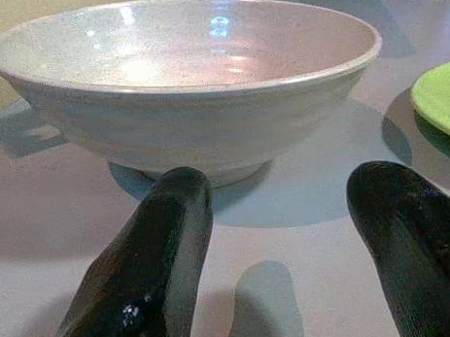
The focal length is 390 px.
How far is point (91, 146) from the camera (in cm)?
13.5
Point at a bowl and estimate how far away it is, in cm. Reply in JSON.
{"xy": [190, 71], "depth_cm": 23.6}
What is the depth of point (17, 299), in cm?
13.1
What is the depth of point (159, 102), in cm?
10.6
